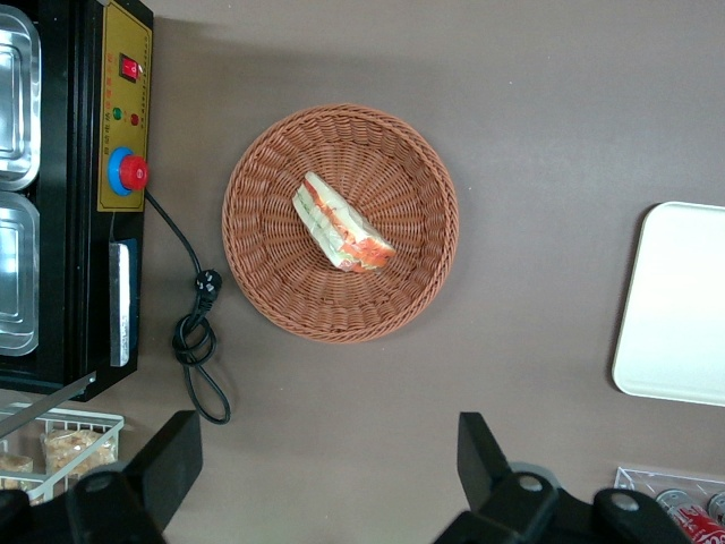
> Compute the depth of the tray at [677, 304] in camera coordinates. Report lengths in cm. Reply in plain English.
From where the picture was taken, the tray at [677, 304] is about 58.4cm away.
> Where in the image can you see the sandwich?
[340, 223]
